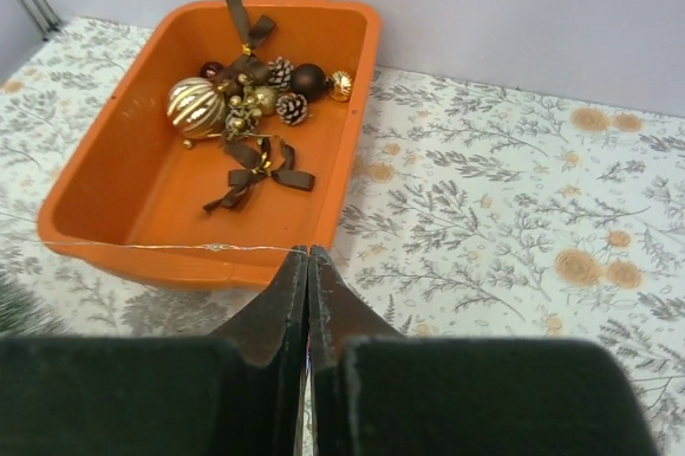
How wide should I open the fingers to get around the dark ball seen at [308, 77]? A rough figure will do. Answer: 48 millimetres.
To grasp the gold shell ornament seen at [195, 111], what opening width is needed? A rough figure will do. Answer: 68 millimetres.
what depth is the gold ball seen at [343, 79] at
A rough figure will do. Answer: 586 millimetres.
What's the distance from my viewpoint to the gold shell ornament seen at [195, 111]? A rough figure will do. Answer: 546 millimetres.
